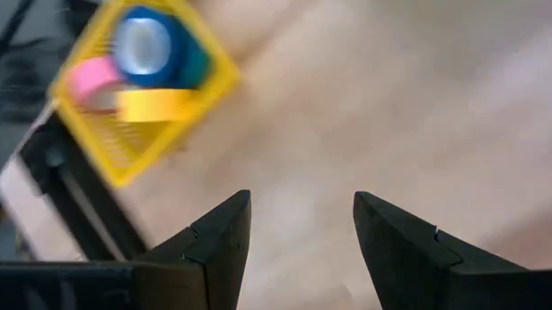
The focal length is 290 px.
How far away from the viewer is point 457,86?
8.04 inches

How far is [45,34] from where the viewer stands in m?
1.530

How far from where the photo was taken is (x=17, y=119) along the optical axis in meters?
1.035

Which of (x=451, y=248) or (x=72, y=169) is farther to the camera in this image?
(x=72, y=169)

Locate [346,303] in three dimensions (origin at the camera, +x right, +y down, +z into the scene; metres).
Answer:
(0.064, 0.133, 0.257)

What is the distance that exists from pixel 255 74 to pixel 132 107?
108 millimetres

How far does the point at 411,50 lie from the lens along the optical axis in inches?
8.29

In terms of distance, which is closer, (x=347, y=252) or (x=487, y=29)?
(x=487, y=29)

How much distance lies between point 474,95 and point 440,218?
0.093 metres

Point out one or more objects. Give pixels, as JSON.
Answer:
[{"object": "yellow basket", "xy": [207, 81]}]

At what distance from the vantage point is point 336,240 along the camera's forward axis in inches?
9.91

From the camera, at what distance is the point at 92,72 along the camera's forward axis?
24.4 cm

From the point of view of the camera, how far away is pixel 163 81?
199 millimetres

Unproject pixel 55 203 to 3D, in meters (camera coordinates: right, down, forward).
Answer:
(-0.265, 0.059, 0.345)

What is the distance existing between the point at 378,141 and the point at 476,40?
3.65 inches

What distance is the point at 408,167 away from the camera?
22.3cm

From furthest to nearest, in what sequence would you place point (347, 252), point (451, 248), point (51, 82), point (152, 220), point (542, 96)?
point (51, 82) > point (152, 220) > point (347, 252) > point (542, 96) > point (451, 248)

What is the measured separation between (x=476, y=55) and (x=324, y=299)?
231 mm
